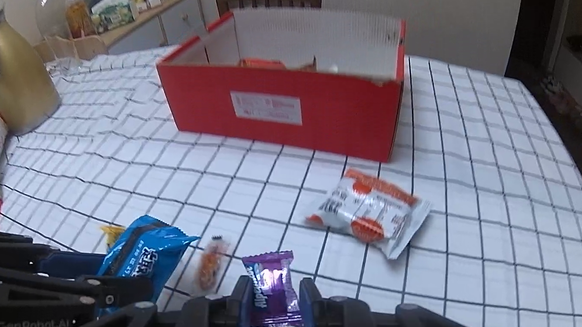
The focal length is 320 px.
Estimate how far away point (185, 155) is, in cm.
38.4
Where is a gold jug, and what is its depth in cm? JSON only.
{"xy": [22, 88], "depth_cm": 45.6}
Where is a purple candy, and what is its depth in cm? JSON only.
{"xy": [275, 299], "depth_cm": 14.1}
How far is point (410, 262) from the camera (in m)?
0.264
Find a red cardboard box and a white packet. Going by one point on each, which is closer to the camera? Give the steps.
Red cardboard box: pixel (342, 107), depth: about 30.2 cm
White packet: pixel (371, 208), depth: about 27.1 cm
Compare the depths: 27.1 < 30.2
Closer: white packet
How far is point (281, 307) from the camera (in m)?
0.138
